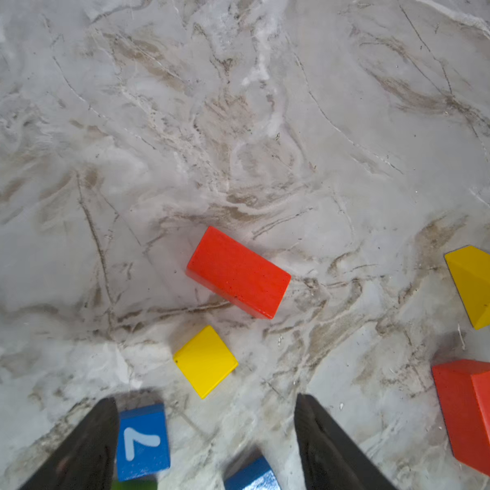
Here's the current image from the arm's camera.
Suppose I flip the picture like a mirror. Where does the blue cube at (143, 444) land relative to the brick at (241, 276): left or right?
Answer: Right
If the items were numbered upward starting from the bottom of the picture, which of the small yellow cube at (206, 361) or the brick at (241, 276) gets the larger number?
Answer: The brick
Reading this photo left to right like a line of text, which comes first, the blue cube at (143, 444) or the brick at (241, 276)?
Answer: The blue cube
